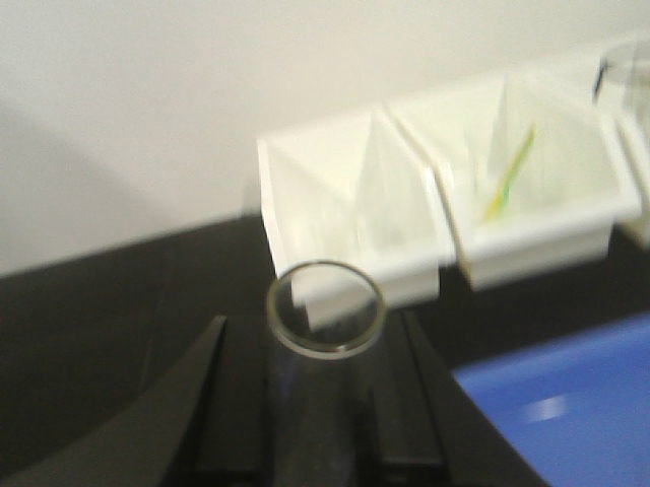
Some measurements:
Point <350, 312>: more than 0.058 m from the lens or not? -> Yes
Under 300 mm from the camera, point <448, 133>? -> No
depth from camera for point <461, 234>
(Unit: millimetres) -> 421 mm
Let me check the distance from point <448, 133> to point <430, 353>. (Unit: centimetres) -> 54 cm
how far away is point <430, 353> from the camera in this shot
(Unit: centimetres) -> 10 cm
